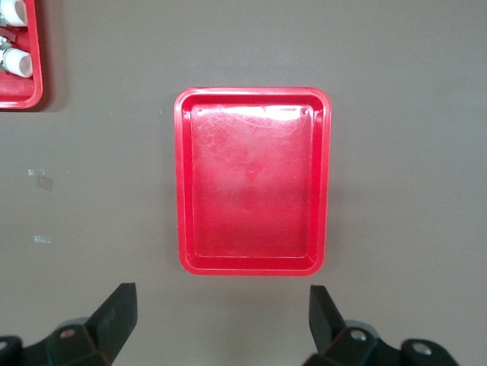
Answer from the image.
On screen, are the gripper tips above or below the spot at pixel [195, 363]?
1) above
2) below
1
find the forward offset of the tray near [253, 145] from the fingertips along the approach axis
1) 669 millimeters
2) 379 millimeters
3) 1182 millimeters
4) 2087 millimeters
2
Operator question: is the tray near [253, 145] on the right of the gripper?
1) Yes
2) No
1
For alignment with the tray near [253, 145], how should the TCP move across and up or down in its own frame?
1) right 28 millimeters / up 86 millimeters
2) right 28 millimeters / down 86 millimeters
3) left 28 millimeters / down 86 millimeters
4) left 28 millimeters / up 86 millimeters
1
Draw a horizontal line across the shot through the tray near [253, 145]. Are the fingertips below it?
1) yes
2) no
1
